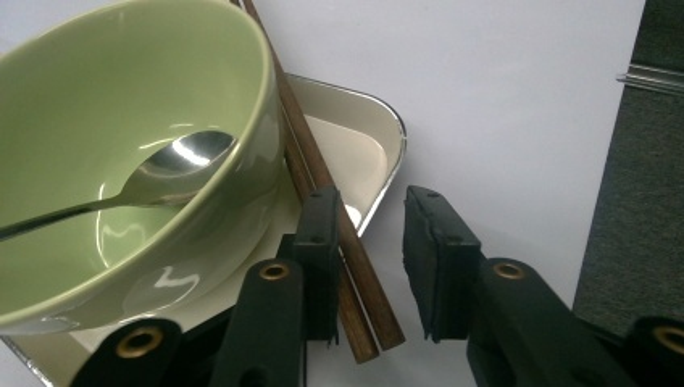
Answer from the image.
Tell me how much more distant the surface at (457, 57) is than the surface at (258, 213). Measure in centimeters.
7
Tell me how much more distant the surface at (639, 45) is than the surface at (91, 199). Measure in centimeters.
86
Between the surface at (118, 28) and the surface at (457, 57), how far is it? Measure in centimeters.
16
If I'm looking through this camera, how far away is the surface at (228, 41)? Measure in centimeters.
13
